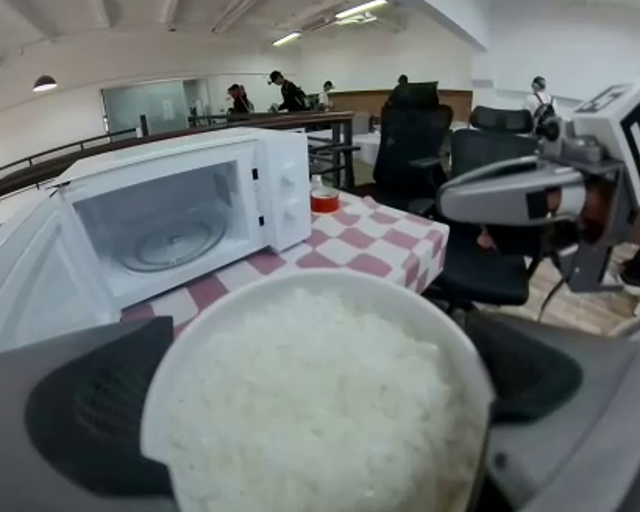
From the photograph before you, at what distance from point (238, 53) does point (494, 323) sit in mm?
6515

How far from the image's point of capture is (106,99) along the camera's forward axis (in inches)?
118.30

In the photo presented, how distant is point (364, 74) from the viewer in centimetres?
419.9

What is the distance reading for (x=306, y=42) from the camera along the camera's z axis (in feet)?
15.19

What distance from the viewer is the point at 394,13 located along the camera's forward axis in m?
3.00

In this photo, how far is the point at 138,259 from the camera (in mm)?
424

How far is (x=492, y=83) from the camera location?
2.79 metres

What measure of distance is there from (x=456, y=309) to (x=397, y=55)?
198.21 inches

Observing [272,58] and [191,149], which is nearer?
[191,149]

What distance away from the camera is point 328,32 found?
162.93 inches

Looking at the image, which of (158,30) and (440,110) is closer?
(440,110)

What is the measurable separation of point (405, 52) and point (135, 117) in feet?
19.22

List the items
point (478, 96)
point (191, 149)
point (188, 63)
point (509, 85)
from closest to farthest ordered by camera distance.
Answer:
point (191, 149), point (509, 85), point (478, 96), point (188, 63)

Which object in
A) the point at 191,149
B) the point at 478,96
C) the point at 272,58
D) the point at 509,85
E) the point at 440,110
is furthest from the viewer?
the point at 272,58

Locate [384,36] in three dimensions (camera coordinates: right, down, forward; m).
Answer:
(1.427, -4.533, 3.494)

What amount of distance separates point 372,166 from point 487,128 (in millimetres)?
905

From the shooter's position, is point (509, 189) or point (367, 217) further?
point (367, 217)

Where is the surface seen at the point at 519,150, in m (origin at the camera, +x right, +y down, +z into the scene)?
(0.995, -0.468, 0.875)

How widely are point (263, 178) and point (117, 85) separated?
18.394 feet

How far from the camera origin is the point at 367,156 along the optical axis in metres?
1.72

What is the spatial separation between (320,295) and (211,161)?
35.8cm

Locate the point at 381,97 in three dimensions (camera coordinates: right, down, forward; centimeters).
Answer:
(124.5, -305.3, 382.8)

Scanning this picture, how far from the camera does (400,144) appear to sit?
1.35 m
